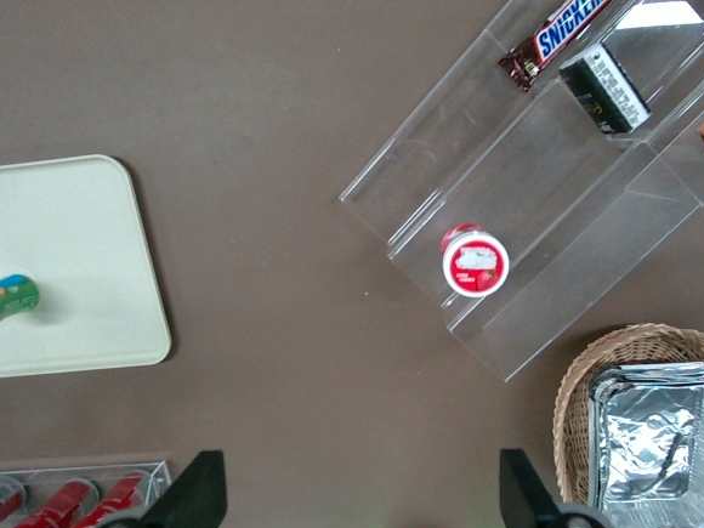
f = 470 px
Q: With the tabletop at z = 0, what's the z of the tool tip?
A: Roughly 42.2 centimetres.
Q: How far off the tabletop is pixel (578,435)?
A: Roughly 5.5 centimetres.
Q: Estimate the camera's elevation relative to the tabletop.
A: Roughly 55.6 centimetres.
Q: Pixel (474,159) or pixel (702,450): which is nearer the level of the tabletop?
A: Pixel (474,159).
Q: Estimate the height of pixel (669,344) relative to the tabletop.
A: Roughly 3.2 centimetres.
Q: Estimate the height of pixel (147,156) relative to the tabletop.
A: Roughly 0.0 centimetres.
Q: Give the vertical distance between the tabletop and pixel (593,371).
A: Roughly 4.9 centimetres.
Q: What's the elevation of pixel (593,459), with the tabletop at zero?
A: Roughly 7.9 centimetres.
